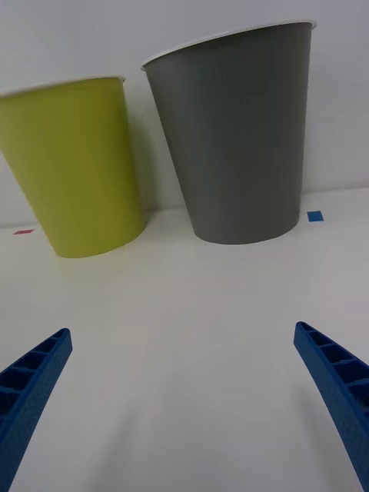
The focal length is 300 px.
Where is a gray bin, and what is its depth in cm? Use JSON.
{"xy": [234, 127], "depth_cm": 32.3}
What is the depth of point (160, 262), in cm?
39.4
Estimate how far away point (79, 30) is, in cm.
46.3
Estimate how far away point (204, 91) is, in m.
0.308
